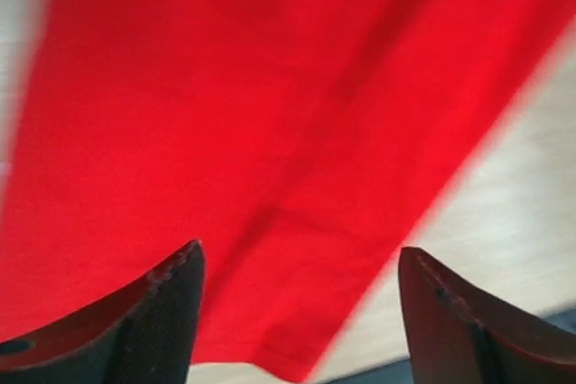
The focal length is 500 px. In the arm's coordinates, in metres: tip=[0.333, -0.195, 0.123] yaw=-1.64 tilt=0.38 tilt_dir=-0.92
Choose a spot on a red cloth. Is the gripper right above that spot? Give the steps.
Red cloth: at (273, 63)
Where the gripper would land: (238, 94)
Gap right in the image ≈ 0.016 m
Gap up in the image ≈ 0.014 m
Image right, in the arm's axes = (cos(yaw), sin(yaw)) = (cos(-1.64), sin(-1.64)) = (-0.069, -0.998)
Image up, in the arm's axes = (-sin(yaw), cos(yaw)) = (0.998, -0.069)
Move = gap right × image right + gap up × image up = 0.016 × (-0.069, -0.998) + 0.014 × (0.998, -0.069) = (0.013, -0.017) m
New position = tip + move = (0.333, -0.195) + (0.013, -0.017) = (0.346, -0.212) m
Length of the move = √(0.013² + (-0.017)²) = 0.021 m
Lined up (within 0.02 m)? 0.021 ≥ 0.02, so no
